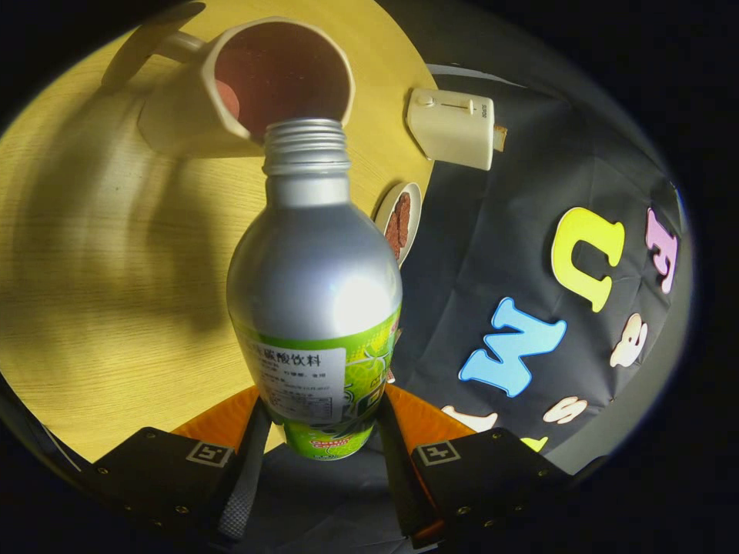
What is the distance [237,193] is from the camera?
0.656 feet

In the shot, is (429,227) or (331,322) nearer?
(331,322)

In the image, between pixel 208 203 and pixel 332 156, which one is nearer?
pixel 332 156

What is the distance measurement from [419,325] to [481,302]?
0.204 m

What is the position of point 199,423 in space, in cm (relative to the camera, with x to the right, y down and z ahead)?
(-7.2, 7.5, 7.4)

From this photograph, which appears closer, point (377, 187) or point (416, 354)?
point (377, 187)

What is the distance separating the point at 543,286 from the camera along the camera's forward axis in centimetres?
62.7

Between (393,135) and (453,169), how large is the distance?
0.379 m

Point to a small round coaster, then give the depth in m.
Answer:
(399, 221), 0.492 m

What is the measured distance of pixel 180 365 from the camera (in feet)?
0.654

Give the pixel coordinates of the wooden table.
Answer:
(90, 269)

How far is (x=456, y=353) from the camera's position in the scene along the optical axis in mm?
715

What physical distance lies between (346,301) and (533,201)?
2.603ft

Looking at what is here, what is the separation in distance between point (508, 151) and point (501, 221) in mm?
277

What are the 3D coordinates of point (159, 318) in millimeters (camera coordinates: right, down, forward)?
(-189, 43, 168)

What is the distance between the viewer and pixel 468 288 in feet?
2.296

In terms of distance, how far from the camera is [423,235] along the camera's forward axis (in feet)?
2.398

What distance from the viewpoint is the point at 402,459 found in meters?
0.070

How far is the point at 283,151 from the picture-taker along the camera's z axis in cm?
6.4

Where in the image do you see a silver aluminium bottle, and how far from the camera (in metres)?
[315,285], 0.066 metres

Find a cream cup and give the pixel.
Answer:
(259, 88)
